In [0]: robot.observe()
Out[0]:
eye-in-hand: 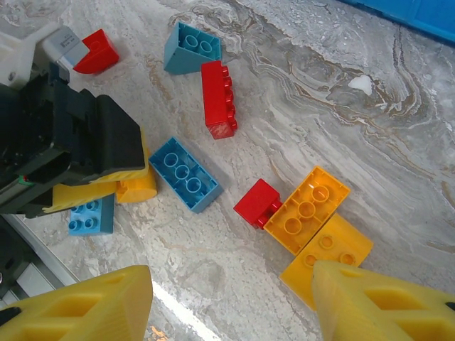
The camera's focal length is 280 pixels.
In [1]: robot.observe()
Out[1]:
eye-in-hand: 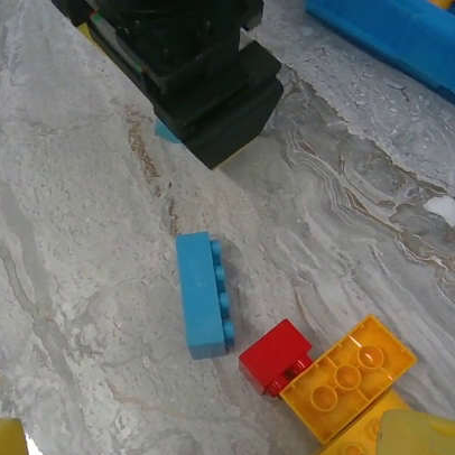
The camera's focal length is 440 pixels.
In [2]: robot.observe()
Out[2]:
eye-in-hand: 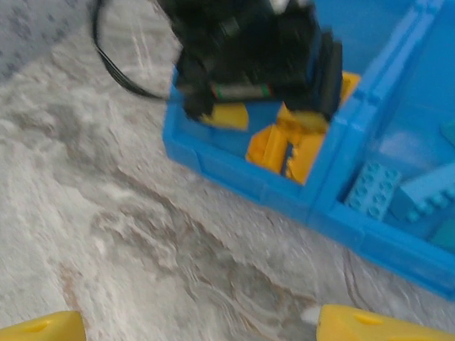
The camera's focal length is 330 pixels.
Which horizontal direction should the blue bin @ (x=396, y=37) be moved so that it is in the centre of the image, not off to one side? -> left
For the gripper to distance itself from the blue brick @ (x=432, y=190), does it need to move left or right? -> left
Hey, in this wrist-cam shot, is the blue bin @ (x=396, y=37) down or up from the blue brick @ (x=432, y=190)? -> up
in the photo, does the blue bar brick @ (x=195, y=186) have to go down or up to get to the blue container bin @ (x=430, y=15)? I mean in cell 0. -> up
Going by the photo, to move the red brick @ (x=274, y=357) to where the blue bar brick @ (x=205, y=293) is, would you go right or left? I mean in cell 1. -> left
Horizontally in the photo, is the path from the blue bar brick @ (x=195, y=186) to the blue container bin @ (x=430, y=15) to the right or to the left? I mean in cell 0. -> right
